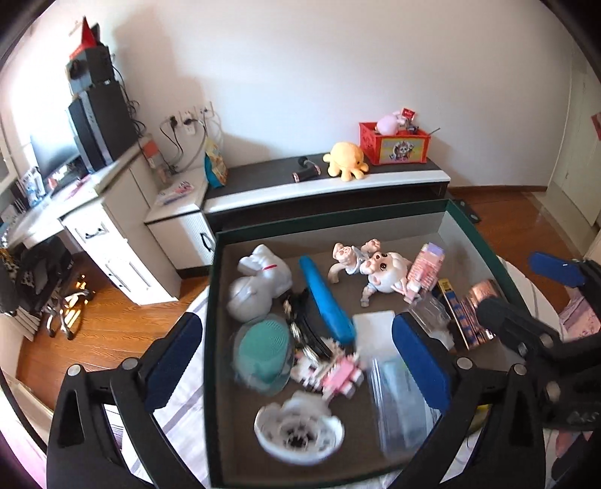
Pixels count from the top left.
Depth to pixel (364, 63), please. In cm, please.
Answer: I'd estimate 84.4 centimetres.
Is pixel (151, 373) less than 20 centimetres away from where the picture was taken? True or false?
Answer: true
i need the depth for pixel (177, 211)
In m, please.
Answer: I'd estimate 0.891 metres.
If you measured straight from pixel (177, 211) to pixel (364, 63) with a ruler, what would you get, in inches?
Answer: About 45.1 inches apart.
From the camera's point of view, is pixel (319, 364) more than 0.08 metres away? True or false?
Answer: true
